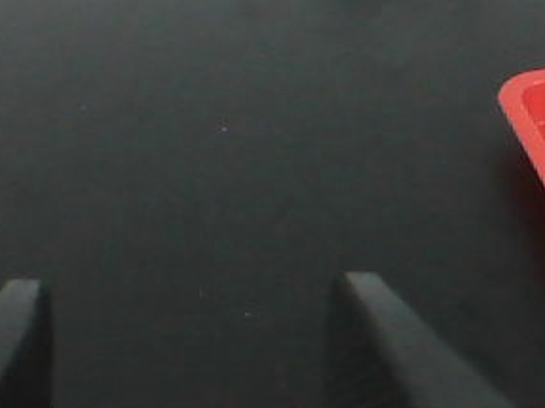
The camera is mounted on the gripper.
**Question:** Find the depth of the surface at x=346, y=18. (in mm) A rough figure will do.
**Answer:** ~813 millimeters.

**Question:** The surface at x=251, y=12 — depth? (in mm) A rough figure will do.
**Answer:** ~832 millimeters.

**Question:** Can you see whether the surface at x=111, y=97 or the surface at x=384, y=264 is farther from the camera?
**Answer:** The surface at x=111, y=97.

